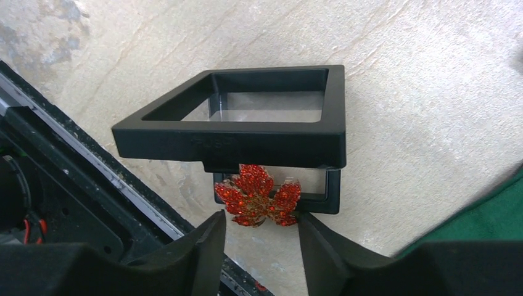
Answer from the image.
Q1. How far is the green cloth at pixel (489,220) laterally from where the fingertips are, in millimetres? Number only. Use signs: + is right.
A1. 108

